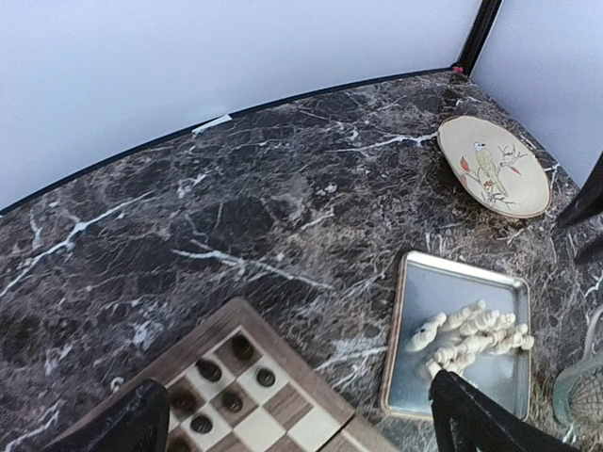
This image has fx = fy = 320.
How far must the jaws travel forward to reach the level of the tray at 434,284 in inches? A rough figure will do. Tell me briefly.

Roughly 8 in ahead of the tips.

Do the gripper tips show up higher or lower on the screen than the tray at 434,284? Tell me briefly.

The gripper tips are lower in the frame.

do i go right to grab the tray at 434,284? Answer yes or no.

Yes.

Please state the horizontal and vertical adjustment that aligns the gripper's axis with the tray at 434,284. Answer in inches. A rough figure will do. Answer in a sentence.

You'd move 6 in to the right and 4 in down.

